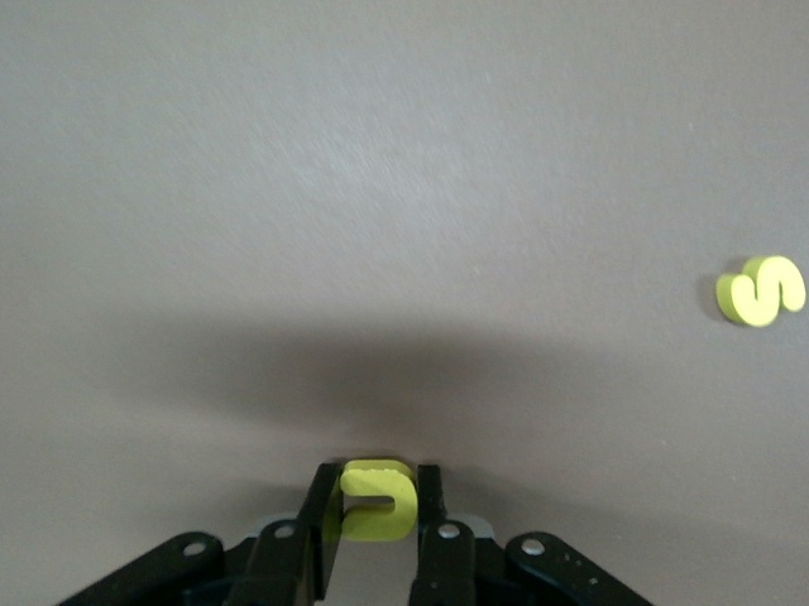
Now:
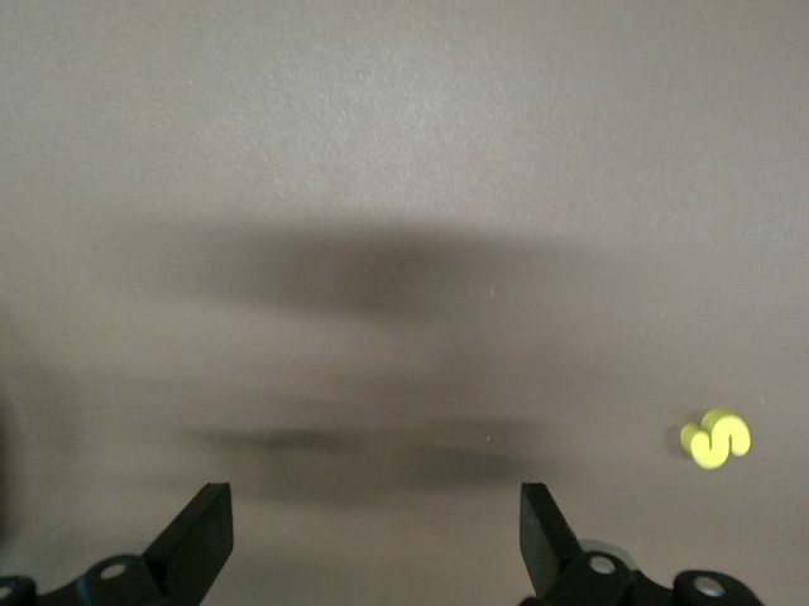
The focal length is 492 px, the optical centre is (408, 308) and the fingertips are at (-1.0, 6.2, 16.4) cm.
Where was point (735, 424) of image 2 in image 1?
[783, 266]
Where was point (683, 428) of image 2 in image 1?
[718, 279]
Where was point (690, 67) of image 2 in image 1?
out of view
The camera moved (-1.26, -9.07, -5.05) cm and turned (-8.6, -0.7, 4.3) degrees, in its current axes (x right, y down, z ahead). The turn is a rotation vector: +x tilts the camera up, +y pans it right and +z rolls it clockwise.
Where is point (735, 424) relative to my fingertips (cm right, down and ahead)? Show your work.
Same point in image 1: (783, 266)
Lens distortion: small
Without the rotation = (783, 266) rotated by (8.6, 0.7, -4.3) degrees = (797, 160)
Shift in y = 160 - 424 = -264 px
Pixels from centre = 160 - 308 = -148 px
Depth = (focal length * move down - pixels from centre * move ahead) / shift = (492 * (-9.07) - (-148) * (-5.05)) / (-264) = (-4462.44 - 747.4) / (-264) = -5209.84 / (-264) = 19.7 cm
Right of the camera: about 13.3 cm
Down from the camera: about 4.7 cm
From the fingertips = (right, down, depth) - fingertips = (13.3, 4.7, 19.7) - (-1.0, 6.2, 16.4) = (14.3, -1.5, 3.3) cm
Would closing now pinch that exact spot? no
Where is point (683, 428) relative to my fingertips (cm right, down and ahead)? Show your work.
Same point in image 1: (718, 279)
Lens distortion: small
Without the rotation = (718, 279) rotated by (8.6, 0.7, -4.3) degrees = (728, 179)
Shift in y = 179 - 428 = -249 px
Pixels from centre = 179 - 308 = -129 px
Depth = (focal length * move down - pixels from centre * move ahead) / shift = (492 * (-9.07) - (-129) * (-5.05)) / (-249) = (-4462.44 - 651.45) / (-249) = -5113.89 / (-249) = 20.5 cm
Right of the camera: about 11.6 cm
Down from the camera: about 5.1 cm
From the fingertips = (right, down, depth) - fingertips = (11.6, 5.1, 20.5) - (-1.0, 6.2, 16.4) = (12.6, -1.1, 4.1) cm
Would closing now pinch that exact spot? no
